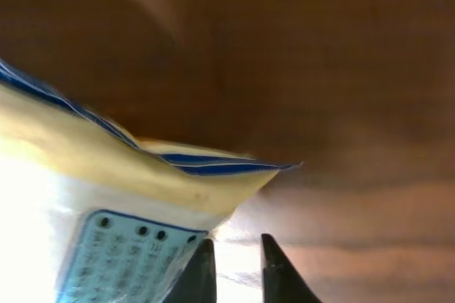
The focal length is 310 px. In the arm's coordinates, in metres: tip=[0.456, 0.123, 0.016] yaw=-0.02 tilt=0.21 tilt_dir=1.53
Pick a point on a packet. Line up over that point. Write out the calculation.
Packet: at (77, 210)
Going straight down, the gripper lands at: (228, 229)
Error right in the image ≈ -0.053 m
Error up in the image ≈ 0.011 m
Image right, in the arm's axes = (cos(yaw), sin(yaw)) = (cos(-0.02), sin(-0.02)) = (1.000, -0.020)
Image up, in the arm's axes = (-sin(yaw), cos(yaw)) = (0.020, 1.000)
Move = error right * image right + error up * image up = -0.053 * (1.000, -0.020) + 0.011 * (0.020, 1.000) = (-0.053, 0.012) m
New position = tip + move = (0.456, 0.123) + (-0.053, 0.012) = (0.403, 0.135) m
Length of the move = sqrt((-0.053)^2 + 0.012^2) = 0.054 m
Lined up already (within 0.02 m)? 0.054 >= 0.02, so no
